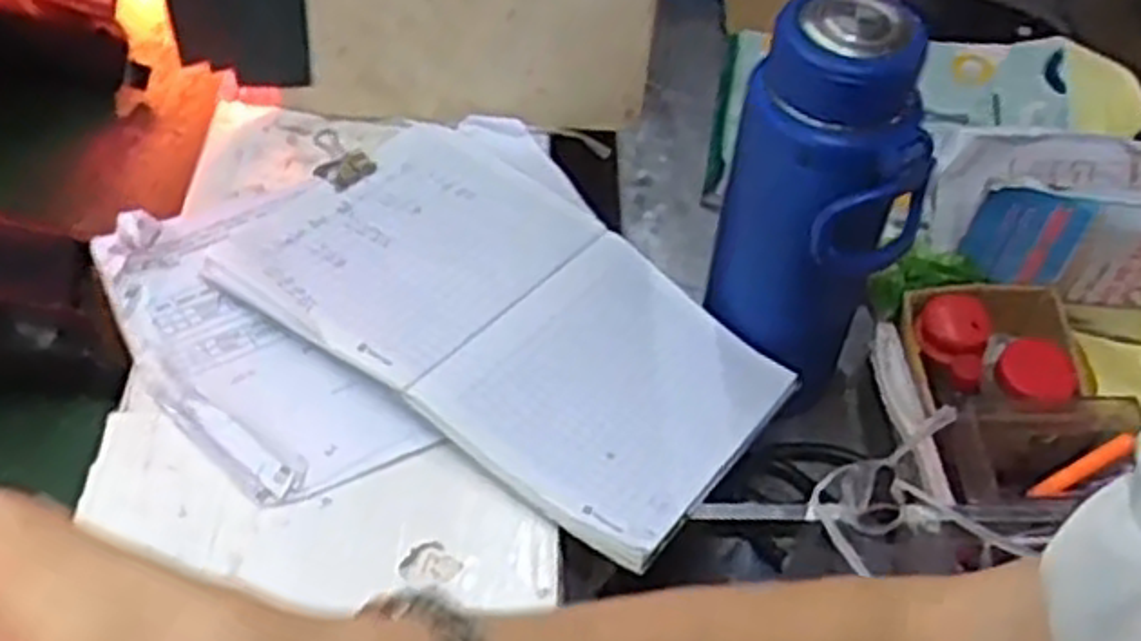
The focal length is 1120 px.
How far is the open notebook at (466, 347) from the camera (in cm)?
66.5
